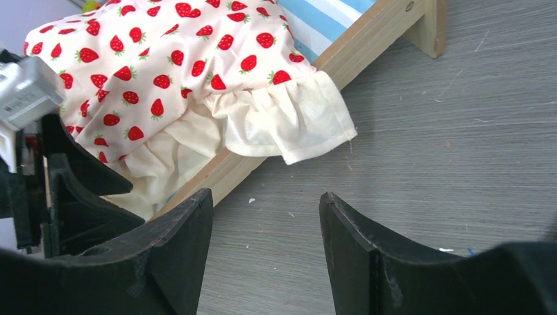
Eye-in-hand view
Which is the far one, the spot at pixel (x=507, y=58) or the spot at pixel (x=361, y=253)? Between the spot at pixel (x=507, y=58) and the spot at pixel (x=361, y=253), the one lying at greater depth is the spot at pixel (x=507, y=58).
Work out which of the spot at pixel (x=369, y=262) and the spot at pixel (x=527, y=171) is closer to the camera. Out of the spot at pixel (x=369, y=262) and the spot at pixel (x=527, y=171), closest to the camera is the spot at pixel (x=369, y=262).
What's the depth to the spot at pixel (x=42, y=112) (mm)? From where the picture was taken, the spot at pixel (x=42, y=112) is about 199mm away.
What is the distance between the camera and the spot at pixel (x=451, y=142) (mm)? The distance between the camera and the spot at pixel (x=451, y=142) comes out to 324mm.
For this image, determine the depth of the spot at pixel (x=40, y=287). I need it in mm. The spot at pixel (x=40, y=287) appears at a camera distance of 42mm.
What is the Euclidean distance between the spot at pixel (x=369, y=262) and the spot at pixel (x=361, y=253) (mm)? Between the spot at pixel (x=369, y=262) and the spot at pixel (x=361, y=253), the distance is 7mm.
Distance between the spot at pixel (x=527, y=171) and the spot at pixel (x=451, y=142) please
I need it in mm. distance from the spot at pixel (x=527, y=171) to the spot at pixel (x=451, y=142) is roughly 70mm
